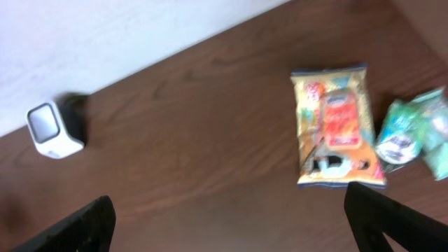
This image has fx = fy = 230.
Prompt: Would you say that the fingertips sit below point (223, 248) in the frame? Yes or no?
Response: no

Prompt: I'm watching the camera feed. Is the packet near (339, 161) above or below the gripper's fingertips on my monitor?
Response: above

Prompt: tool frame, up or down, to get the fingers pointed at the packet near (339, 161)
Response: down

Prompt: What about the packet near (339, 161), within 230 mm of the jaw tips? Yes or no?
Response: no

